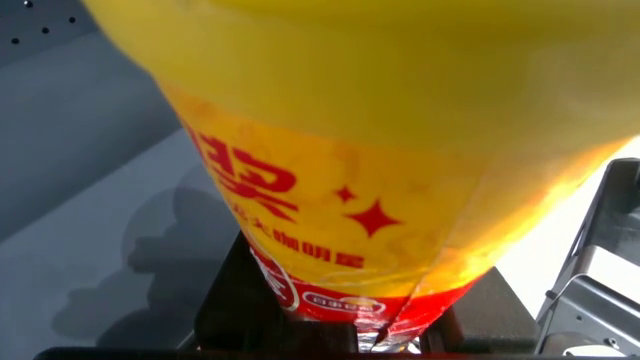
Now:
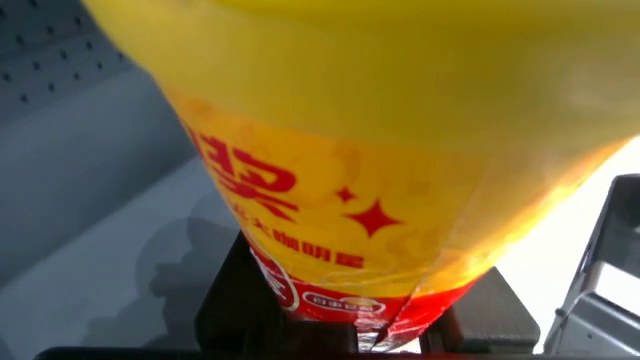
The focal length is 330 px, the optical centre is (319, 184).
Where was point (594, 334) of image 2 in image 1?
[584, 316]
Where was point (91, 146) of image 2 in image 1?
[66, 108]
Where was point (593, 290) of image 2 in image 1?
[585, 273]
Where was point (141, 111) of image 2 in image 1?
[123, 72]
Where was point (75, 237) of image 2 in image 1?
[47, 206]
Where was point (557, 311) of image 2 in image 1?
[547, 293]
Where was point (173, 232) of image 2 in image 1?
[157, 203]
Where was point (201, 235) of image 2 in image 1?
[187, 207]
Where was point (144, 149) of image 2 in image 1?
[126, 113]
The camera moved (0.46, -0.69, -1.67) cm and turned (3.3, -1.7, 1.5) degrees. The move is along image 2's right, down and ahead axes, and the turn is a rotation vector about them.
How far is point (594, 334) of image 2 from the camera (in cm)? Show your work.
Same point in image 1: (584, 316)
Lens distortion: small
Corrected for the turn = (584, 316) rotated by (-3.3, 1.7, -1.5) degrees = (611, 335)
Disparity in x = 611 − 594 = 17 px
Pixels from centre = 611 − 319 = 292 px
Depth = (focal length × move right − pixels from centre × move ahead) / disparity = (330 × 0.46 − 292 × (-1.67)) / 17 = (151.8 − (-487.64)) / 17 = 639.44 / 17 = 37.6 cm
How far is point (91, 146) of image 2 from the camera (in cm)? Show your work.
Same point in image 1: (66, 108)
Lens distortion: small
Corrected for the turn = (66, 108) rotated by (-3.3, 1.7, -1.5) degrees = (82, 135)
Disparity in y = 135 − 146 = -11 px
Pixels from centre = 135 − 184 = -49 px
Depth = (focal length × move down − pixels from centre × move ahead) / disparity = (330 × (-0.69) − (-49) × (-1.67)) / (-11) = (-227.7 − 81.83) / (-11) = -309.53 / (-11) = 28.1 cm
